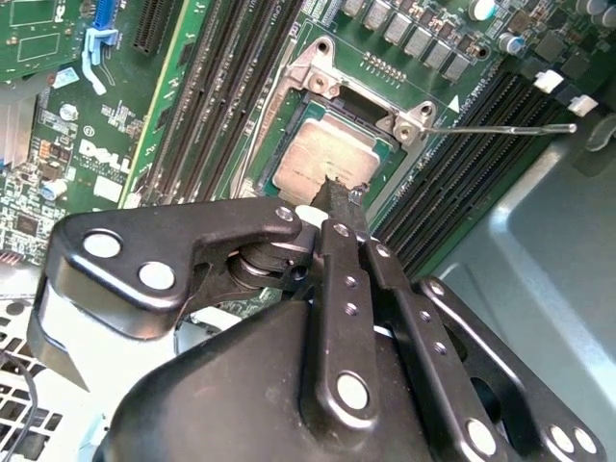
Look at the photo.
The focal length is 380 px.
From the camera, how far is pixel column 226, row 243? 9.1 cm
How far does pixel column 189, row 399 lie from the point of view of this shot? 5.4 cm
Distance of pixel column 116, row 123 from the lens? 18.3 cm
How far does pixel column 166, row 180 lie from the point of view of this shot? 19.3 cm
